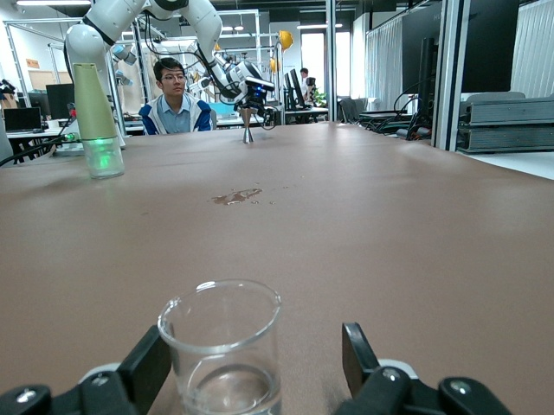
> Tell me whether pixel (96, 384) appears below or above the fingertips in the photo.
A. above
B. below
B
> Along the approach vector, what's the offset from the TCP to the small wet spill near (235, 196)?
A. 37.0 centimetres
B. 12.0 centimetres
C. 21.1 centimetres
A
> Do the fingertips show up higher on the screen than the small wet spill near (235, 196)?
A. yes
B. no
B
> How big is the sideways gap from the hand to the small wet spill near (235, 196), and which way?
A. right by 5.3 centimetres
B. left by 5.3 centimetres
B
